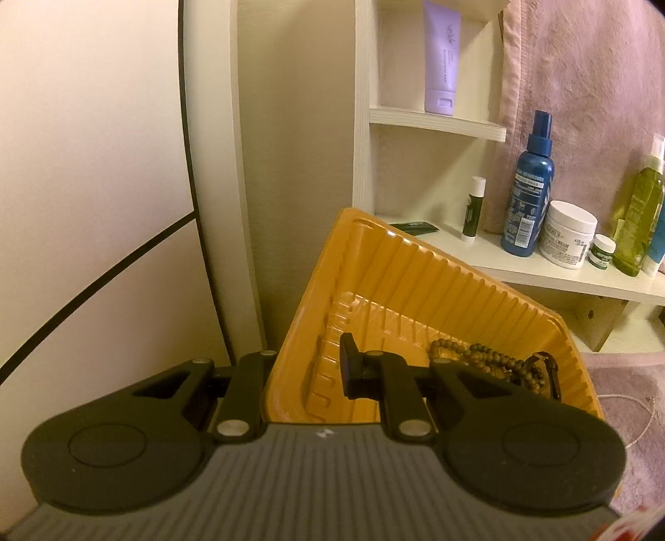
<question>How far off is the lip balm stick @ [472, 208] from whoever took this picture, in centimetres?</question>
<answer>About 30.2 cm from the camera.</answer>
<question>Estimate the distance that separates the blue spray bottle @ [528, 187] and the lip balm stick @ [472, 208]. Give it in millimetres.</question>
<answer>About 68 mm, straight-line.</answer>
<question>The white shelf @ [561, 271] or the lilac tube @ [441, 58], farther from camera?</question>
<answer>Looks like the white shelf.</answer>
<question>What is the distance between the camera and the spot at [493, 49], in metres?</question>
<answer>Around 0.241 m.</answer>
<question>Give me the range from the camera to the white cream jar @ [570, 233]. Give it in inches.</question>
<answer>The white cream jar @ [570, 233] sits about 10.1 in away.</answer>
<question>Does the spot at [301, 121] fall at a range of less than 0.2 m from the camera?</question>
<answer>Nope</answer>
